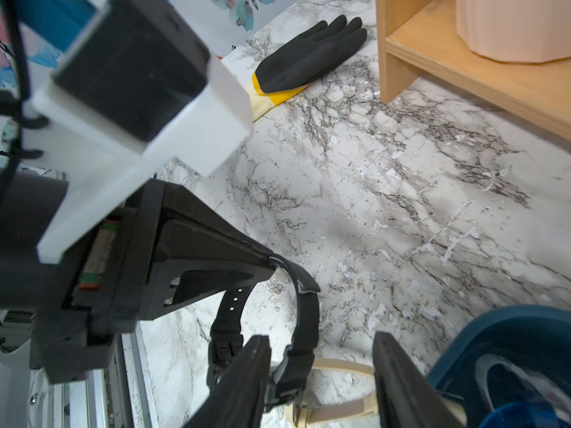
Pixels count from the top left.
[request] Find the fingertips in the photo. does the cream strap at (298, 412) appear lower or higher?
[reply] lower
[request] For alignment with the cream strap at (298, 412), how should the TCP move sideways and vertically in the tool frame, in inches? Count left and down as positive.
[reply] (+0.5, +4.8)
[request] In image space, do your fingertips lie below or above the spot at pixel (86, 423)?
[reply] above
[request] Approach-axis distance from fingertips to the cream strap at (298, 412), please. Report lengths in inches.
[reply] 1.5
